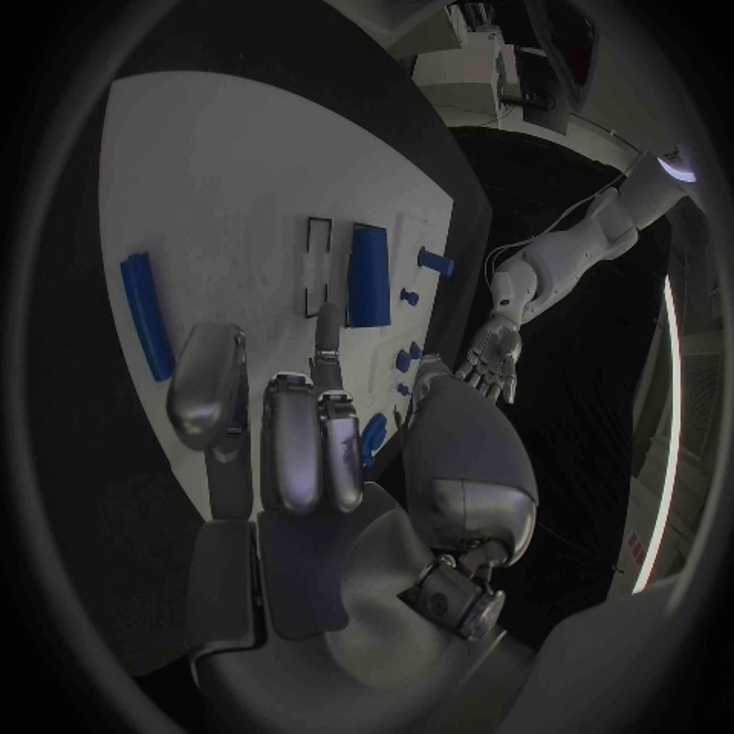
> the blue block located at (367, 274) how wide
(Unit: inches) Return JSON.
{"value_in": 1.2}
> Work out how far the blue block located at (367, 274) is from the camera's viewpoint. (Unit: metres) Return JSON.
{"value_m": 0.144}
